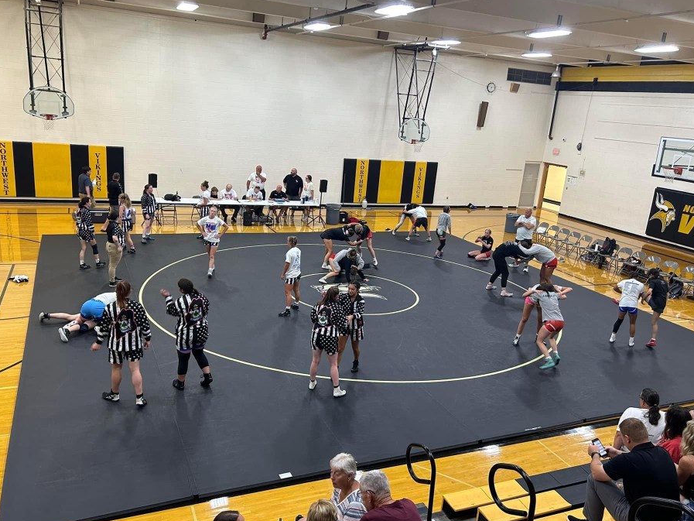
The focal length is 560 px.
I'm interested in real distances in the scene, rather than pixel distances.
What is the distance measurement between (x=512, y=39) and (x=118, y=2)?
43.9 ft

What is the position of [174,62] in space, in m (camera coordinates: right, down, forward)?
(-6.19, -7.11, 20.29)

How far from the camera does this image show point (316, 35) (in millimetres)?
22107

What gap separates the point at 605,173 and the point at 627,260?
810 centimetres

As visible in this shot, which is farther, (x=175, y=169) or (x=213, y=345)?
(x=175, y=169)

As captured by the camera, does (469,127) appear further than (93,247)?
Yes

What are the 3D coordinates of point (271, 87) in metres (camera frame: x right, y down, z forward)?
(-2.94, -6.74, 21.89)

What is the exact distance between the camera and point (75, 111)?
1958cm

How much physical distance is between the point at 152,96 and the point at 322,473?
684 inches

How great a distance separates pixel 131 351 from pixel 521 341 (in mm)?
7534

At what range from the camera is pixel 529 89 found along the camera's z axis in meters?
26.8

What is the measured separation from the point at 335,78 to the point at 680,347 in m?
16.3

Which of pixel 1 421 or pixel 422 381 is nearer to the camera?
pixel 1 421

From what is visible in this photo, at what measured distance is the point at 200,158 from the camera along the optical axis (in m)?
21.5

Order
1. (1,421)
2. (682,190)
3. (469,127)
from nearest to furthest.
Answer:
(1,421)
(682,190)
(469,127)

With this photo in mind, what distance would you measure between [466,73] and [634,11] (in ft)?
46.8

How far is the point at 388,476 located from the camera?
6814 millimetres

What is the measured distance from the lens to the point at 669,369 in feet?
35.3

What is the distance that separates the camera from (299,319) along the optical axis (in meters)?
11.4

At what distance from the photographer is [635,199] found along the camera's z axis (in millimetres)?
22823

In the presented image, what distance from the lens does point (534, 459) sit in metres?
7.42

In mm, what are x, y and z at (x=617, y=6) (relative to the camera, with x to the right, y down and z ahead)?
(5516, -5165, 11357)

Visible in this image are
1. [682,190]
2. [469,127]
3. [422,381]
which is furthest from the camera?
[469,127]
